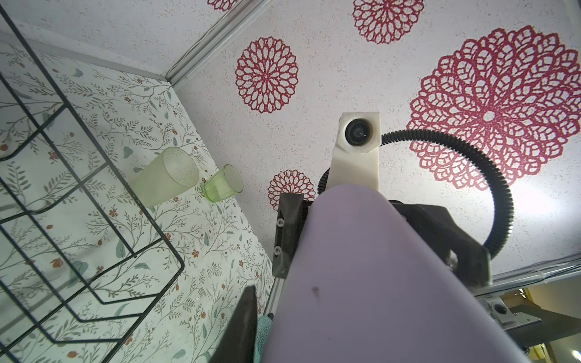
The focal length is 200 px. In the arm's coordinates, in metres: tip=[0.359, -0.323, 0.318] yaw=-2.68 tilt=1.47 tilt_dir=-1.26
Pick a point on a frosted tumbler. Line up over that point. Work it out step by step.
Frosted tumbler: pixel (166, 175)
Where the gripper would land: below the picture
Offset right in the picture ≈ -0.013 m
Offset up in the picture ≈ 0.237 m
Picture right, in the arm's axes = (cos(yaw), sin(yaw)) = (cos(-2.68), sin(-2.68)) = (-0.895, -0.445)
Picture up, in the arm's axes = (-sin(yaw), cos(yaw)) = (0.445, -0.895)
Move = offset right · picture right + offset up · picture up = -0.013 · (-0.895, -0.445) + 0.237 · (0.445, -0.895) = (0.117, -0.206) m
Target = tip + move = (0.359, -0.323) + (0.117, -0.206) = (0.476, -0.529) m
Distance to move = √(0.117² + (-0.206)²) = 0.237 m
Lined up already (within 0.02 m)? 0.237 ≥ 0.02, so no
